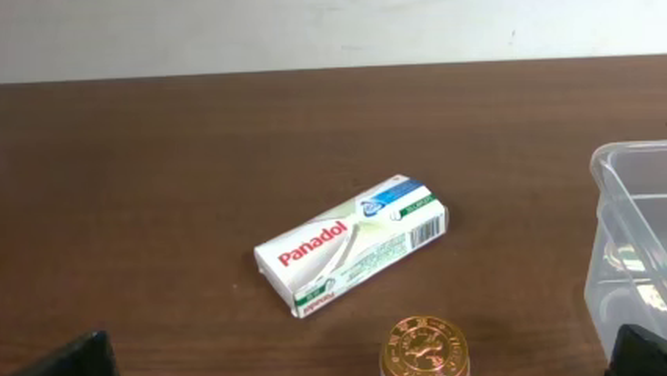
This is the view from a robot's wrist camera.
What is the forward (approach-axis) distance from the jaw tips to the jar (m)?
~0.096m

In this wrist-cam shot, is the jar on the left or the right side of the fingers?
Right

